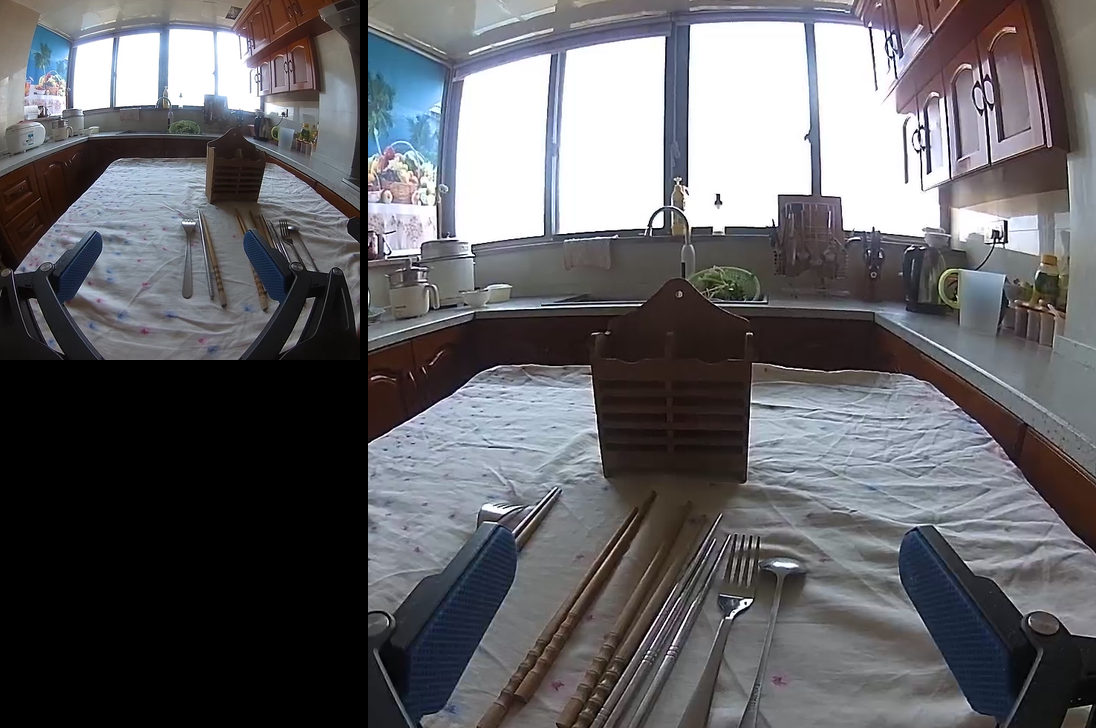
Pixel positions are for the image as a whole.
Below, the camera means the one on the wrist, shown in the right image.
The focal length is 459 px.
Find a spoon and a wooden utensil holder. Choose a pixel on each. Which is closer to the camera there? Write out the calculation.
Spoon: pixel (762, 665), depth ~ 21.5 cm
Wooden utensil holder: pixel (672, 390), depth ~ 41.1 cm
Depths: 21.5 < 41.1
Closer: spoon
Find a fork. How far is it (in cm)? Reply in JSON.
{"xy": [723, 635], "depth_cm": 23.7}
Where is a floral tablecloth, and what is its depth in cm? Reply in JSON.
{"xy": [883, 450], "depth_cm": 48.0}
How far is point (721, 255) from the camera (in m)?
1.901
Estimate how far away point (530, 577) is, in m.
0.282
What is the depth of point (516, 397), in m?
0.680
